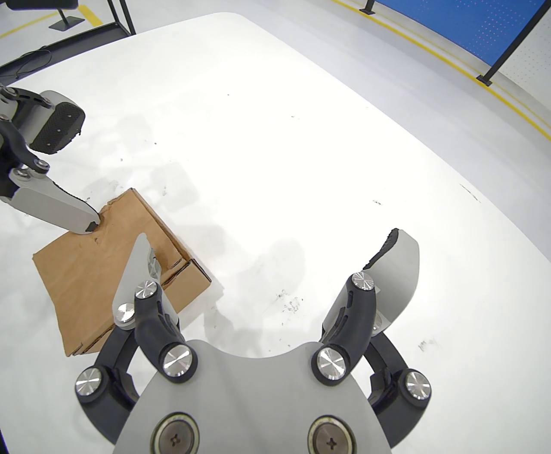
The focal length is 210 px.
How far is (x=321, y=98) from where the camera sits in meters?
0.334

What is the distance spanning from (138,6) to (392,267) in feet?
9.851

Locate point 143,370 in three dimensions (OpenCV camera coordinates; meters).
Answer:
(-0.102, 0.125, 0.176)

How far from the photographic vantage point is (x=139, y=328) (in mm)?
73

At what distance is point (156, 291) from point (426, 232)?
0.290 meters

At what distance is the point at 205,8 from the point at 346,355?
2.783 meters

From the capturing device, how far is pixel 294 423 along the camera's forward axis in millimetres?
49

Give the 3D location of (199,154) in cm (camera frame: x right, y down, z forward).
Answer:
(-8.5, -9.5, 27.7)

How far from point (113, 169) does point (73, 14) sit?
10.341 ft

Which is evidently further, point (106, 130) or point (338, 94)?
point (338, 94)

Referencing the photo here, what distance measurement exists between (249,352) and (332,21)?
107.52 inches

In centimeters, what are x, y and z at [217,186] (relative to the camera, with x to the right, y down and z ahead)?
(-5.7, -4.8, 25.7)

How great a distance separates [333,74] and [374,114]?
1510 millimetres

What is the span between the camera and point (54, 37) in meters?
1.644

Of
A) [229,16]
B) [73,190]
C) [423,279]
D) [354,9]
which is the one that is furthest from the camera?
[354,9]

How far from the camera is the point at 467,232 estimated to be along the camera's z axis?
24.3cm

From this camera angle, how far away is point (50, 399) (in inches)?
6.47

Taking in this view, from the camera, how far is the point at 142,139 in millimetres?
286

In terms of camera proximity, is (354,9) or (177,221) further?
(354,9)

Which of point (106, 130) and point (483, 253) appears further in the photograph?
point (106, 130)

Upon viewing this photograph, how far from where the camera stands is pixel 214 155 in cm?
27.8

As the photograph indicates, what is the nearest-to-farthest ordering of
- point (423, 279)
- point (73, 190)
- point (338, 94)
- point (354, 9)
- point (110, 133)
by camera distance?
point (423, 279)
point (73, 190)
point (110, 133)
point (338, 94)
point (354, 9)

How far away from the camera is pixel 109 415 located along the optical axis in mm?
61
